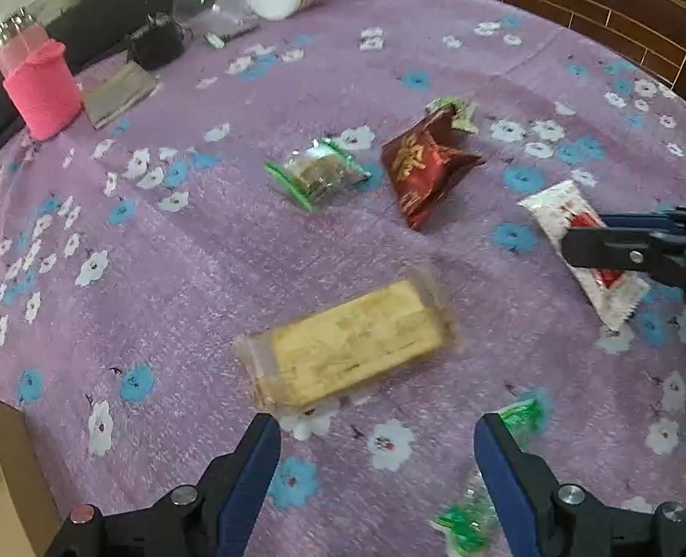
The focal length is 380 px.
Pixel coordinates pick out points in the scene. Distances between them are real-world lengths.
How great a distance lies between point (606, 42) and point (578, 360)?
0.932 meters

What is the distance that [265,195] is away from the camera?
206 millimetres

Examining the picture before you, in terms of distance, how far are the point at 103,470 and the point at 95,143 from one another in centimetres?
29.3

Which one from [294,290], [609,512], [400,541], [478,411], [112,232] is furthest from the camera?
[112,232]

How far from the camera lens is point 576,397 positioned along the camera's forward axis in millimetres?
132

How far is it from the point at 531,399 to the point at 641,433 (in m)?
0.060

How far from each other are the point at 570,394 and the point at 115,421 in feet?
0.692

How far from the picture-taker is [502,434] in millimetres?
88

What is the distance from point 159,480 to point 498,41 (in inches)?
17.06

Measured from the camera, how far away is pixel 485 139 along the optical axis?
0.219 meters

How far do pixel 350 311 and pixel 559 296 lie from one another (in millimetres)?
100

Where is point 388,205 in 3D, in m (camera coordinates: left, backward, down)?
(-0.024, -0.197, -0.039)

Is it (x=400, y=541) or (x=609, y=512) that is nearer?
(x=609, y=512)

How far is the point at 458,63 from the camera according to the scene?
275mm

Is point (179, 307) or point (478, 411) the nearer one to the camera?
point (478, 411)

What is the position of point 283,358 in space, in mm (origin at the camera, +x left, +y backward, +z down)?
(24, -148, 32)

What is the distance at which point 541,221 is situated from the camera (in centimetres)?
15.8

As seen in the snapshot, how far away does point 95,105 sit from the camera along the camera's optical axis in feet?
1.072

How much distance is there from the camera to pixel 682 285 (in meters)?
0.093

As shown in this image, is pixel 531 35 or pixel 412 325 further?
pixel 531 35

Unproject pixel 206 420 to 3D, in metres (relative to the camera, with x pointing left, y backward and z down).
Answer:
(0.060, -0.146, 0.059)

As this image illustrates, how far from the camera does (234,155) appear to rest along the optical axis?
23.0cm

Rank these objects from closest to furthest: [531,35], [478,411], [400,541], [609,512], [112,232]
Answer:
[609,512] < [400,541] < [478,411] < [112,232] < [531,35]
